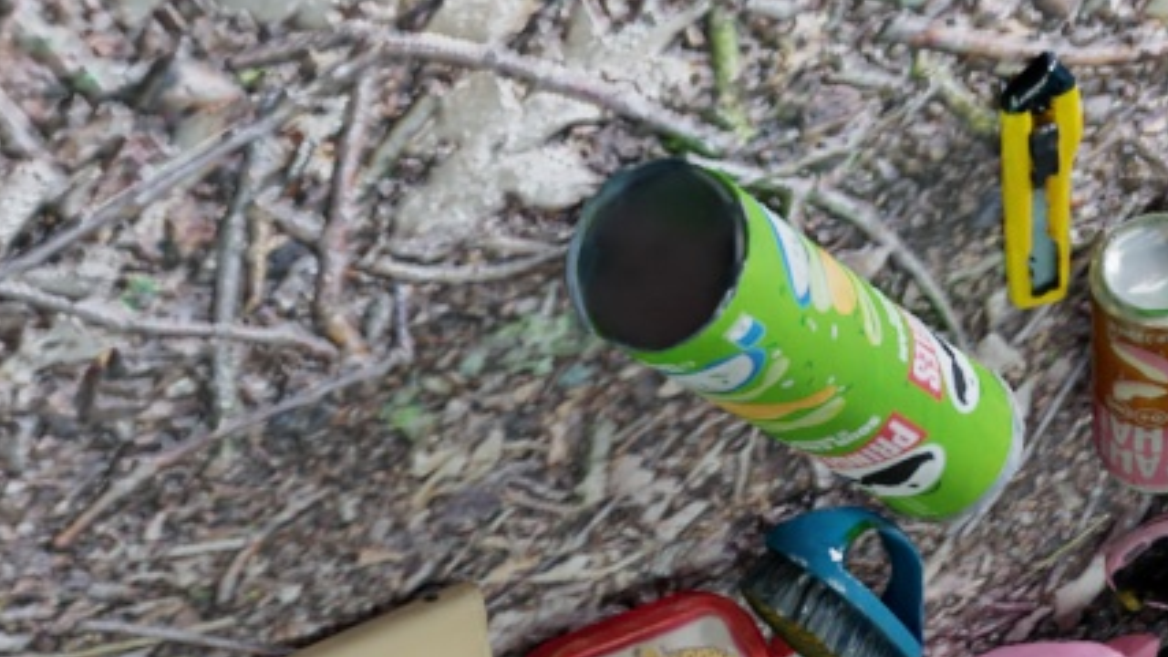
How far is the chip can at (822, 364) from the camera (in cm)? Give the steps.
Opposite edges: (583, 208), (1010, 479)
Physical span across the line of sight ≈ 18.7 cm
Span in the image = √((1010 − 583)² + (479 − 208)²) = 506 px
Focal length ≈ 2510 px
Depth = focal length × physical span ÷ span in the image = 2510 × 18.7 ÷ 506 = 92.8 cm
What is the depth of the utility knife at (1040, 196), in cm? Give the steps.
Opposite edges: (1039, 53), (1048, 304)
Physical span across the line of sight ≈ 9.7 cm
Span in the image = √((1048 − 1039)² + (304 − 53)²) = 251 px
Depth = focal length × physical span ÷ span in the image = 2510 × 9.7 ÷ 251 = 97.0 cm
